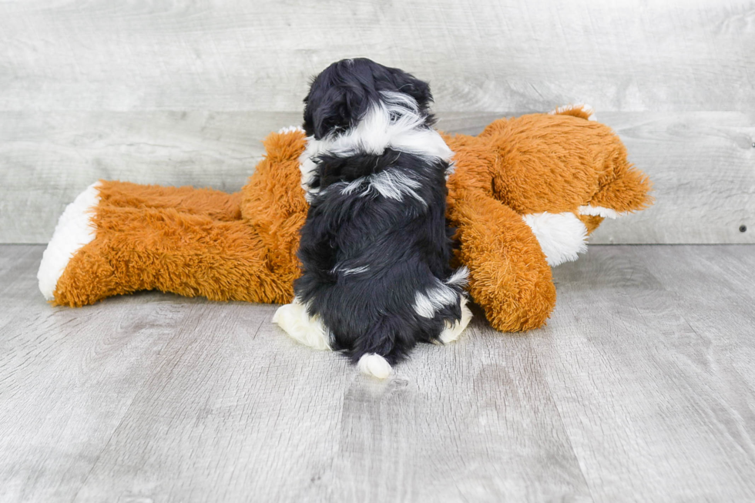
Length of the straight line joining the orange plush fox toy @ (260, 222) and the spot at (36, 106)? 30.4 cm.
Where along the depth axis is the black and white puppy, counting from the camera? 71.9 cm.
Is the orange plush fox toy set back farther from the camera than the spot at (36, 106)? No.
Not the pixel distance, the real one: how far is the spot at (653, 87) from the black and white puppy @ (374, 219)? 38.8 cm.
Let me know the depth of the spot at (0, 361). 74.4 cm.
Report the depth value at the spot at (652, 99). 95.4 cm.
Measure the spot at (652, 99) to the spot at (0, 361), straight line. 65.4 cm.
